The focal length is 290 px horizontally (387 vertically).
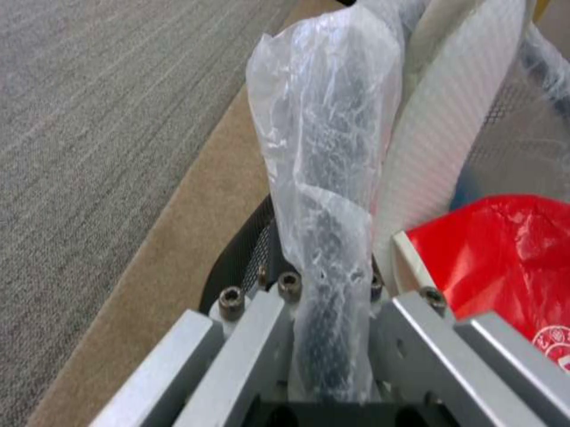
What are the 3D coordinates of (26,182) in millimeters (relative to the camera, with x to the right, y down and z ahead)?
(-412, -38, 456)

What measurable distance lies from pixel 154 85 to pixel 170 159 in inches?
7.73

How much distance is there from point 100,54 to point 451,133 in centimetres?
79.2

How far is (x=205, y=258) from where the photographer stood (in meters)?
0.441

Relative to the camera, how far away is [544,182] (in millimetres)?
155

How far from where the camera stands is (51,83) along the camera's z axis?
1.931 feet

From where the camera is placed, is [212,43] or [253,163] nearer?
[253,163]

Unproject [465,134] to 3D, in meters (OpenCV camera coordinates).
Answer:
(0.080, -0.027, 0.127)

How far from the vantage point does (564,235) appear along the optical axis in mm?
131

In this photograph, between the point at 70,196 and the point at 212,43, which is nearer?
the point at 70,196

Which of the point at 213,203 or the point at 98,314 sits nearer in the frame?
the point at 98,314

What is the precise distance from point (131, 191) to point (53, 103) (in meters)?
0.248

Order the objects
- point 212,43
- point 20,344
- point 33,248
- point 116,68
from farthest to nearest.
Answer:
1. point 212,43
2. point 116,68
3. point 33,248
4. point 20,344

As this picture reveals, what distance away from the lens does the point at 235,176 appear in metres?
0.546

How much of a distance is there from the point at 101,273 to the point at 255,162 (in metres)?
0.299

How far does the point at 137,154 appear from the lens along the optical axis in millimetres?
531

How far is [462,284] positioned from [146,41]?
2.742 ft

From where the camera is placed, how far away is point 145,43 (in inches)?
28.92

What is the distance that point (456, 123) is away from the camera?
0.121 metres

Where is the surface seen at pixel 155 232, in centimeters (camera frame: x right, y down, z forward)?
(-20.0, 2.1, 44.8)

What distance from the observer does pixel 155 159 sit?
0.532 meters

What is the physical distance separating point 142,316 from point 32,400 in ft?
0.403

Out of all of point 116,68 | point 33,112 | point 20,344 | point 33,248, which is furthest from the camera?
point 116,68
